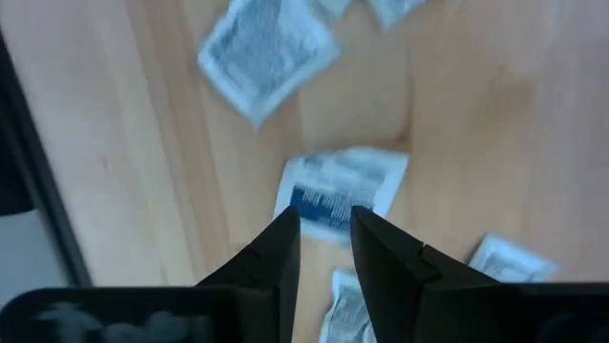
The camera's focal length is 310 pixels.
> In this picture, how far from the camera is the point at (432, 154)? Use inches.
~5.1 in
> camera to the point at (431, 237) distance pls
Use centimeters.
~13.9 cm
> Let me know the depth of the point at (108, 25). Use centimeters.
~13.7 cm
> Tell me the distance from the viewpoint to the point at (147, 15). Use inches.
~5.2 in
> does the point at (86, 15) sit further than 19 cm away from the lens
no
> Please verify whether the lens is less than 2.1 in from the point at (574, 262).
no
